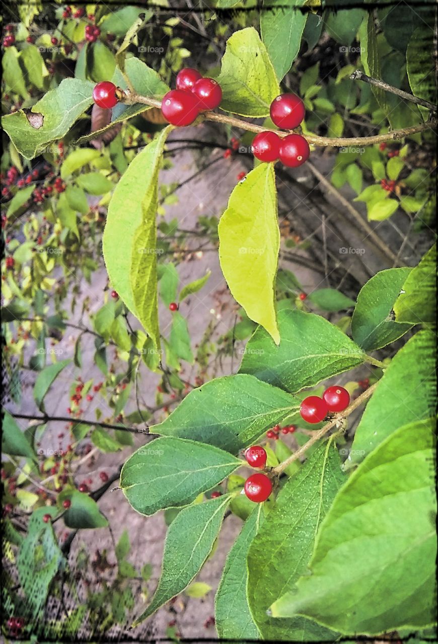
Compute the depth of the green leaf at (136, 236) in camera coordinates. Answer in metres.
0.138 m
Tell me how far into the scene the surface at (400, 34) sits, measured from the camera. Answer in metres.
0.203 m
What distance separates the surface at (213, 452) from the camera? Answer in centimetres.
17.3 cm
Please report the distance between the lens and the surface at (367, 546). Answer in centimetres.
11.6 cm
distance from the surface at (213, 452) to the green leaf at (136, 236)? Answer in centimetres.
6.3 cm
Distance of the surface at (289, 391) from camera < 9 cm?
no
